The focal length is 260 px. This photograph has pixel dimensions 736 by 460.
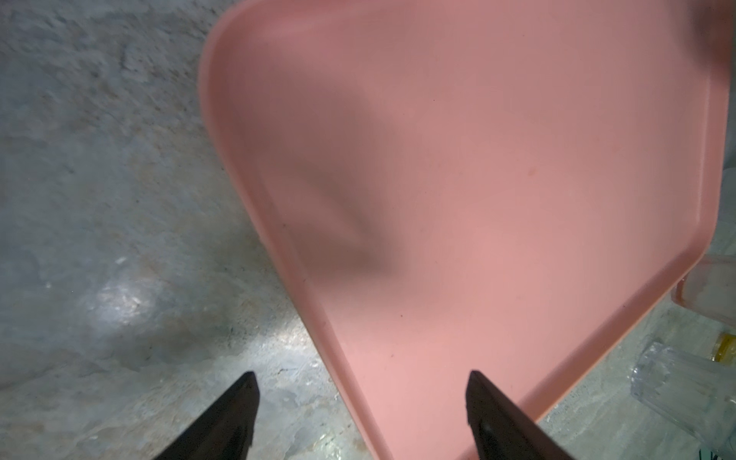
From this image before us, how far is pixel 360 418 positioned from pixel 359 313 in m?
0.055

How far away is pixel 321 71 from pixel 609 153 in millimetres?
205

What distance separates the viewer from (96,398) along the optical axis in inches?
3.76

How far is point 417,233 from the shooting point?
0.438 feet

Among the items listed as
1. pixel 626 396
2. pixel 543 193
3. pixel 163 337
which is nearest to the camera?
pixel 163 337

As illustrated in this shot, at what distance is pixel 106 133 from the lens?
8.4 cm

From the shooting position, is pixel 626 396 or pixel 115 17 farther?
pixel 626 396

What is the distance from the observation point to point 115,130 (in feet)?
0.277

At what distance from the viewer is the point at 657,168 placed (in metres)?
0.208

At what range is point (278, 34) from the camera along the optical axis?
95 mm

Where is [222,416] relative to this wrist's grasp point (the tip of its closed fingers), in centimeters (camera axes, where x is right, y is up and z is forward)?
(-3.9, 0.3, -2.4)

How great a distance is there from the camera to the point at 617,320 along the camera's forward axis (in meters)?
0.227

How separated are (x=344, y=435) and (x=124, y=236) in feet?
0.446

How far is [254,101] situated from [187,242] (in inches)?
2.19

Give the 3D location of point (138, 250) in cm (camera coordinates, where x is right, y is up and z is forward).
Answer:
(-8.0, -0.5, 9.2)

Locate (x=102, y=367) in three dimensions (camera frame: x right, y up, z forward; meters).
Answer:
(-0.095, -0.045, 0.094)

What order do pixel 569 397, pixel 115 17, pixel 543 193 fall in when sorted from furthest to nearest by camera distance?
pixel 569 397, pixel 543 193, pixel 115 17

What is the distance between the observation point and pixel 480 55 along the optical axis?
0.127 m

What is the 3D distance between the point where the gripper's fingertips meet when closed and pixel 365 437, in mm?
67

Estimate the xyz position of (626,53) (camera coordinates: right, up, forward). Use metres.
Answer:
(0.171, 0.110, 0.167)

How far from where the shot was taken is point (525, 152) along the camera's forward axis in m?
0.150

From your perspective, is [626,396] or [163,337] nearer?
[163,337]

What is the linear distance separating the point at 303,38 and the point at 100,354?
0.132m

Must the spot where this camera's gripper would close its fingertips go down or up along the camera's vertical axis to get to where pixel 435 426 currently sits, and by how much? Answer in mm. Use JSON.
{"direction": "down", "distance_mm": 64}

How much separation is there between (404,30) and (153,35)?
0.093 meters

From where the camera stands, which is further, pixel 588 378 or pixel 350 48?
pixel 588 378

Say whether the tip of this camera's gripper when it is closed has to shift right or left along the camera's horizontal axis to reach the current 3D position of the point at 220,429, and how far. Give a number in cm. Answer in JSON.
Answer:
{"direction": "left", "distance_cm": 3.8}
